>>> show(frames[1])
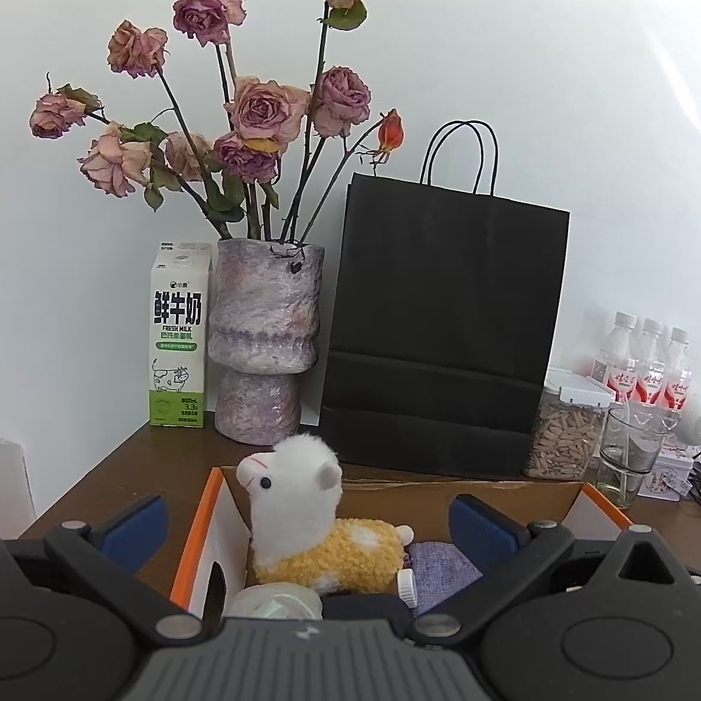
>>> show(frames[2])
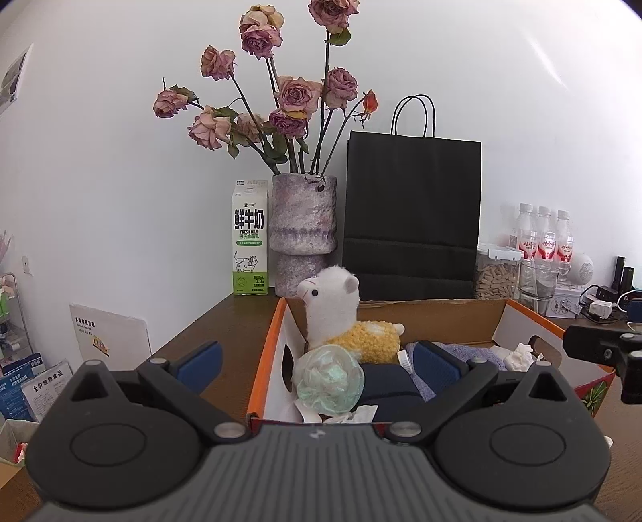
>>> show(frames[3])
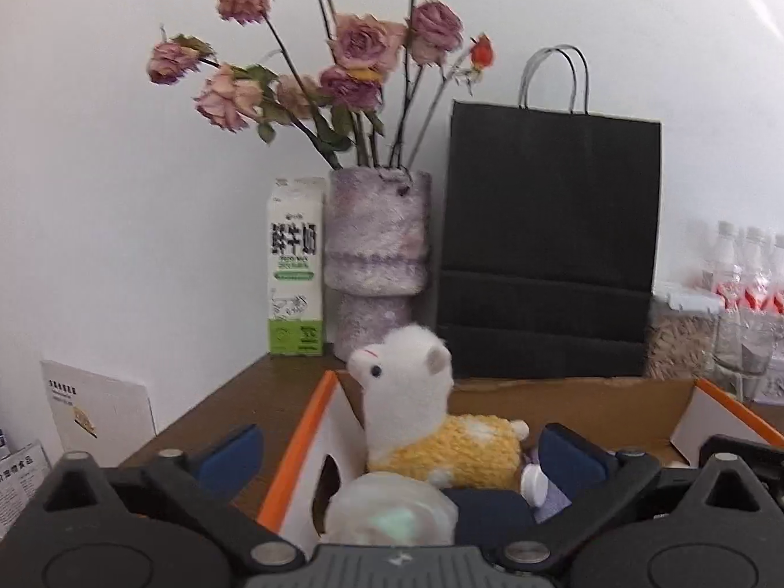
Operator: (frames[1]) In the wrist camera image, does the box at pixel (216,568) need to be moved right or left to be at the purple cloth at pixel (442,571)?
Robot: Right
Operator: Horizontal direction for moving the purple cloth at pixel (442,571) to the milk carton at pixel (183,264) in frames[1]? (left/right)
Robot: Left
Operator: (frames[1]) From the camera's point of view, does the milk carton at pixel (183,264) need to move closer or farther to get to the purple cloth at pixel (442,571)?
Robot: Closer
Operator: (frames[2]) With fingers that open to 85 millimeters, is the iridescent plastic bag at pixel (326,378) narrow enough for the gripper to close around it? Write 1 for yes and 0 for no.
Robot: 1
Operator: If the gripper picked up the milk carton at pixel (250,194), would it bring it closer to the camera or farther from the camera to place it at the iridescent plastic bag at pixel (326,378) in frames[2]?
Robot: Closer
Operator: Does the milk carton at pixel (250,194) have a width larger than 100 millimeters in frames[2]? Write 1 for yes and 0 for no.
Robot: 0
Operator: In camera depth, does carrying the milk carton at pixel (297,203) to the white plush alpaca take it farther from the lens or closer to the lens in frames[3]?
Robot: Closer
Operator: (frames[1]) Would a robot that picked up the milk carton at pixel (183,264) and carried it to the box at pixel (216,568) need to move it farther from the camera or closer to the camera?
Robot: Closer
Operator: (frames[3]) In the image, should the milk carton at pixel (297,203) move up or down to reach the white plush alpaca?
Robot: Down
